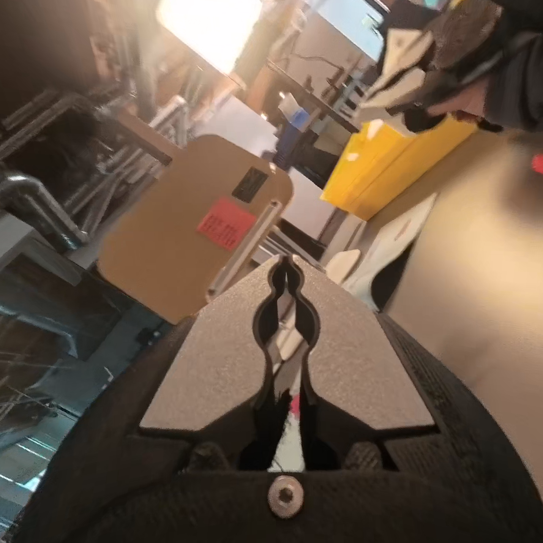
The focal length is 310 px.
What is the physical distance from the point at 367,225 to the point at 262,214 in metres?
0.201

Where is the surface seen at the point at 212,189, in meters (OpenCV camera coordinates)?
(-0.106, -0.152, 0.585)

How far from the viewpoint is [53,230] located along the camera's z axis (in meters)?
3.124

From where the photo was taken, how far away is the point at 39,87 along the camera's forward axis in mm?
2776

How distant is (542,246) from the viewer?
0.179 meters

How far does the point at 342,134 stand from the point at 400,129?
374.8 centimetres

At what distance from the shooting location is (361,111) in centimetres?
33.6

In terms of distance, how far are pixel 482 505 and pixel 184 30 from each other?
39.69 inches

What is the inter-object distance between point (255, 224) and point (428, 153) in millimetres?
286

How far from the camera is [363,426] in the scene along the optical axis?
6.2cm

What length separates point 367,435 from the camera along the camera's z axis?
0.200 ft

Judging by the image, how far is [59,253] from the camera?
3.199m

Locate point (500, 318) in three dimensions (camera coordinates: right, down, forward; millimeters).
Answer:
(137, 28, 173)

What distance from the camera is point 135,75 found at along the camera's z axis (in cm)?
311.9

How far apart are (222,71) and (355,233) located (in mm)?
678

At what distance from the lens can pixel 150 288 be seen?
533mm

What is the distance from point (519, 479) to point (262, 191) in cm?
56.0

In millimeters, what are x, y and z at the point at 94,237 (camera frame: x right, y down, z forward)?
(-2098, -408, 3832)
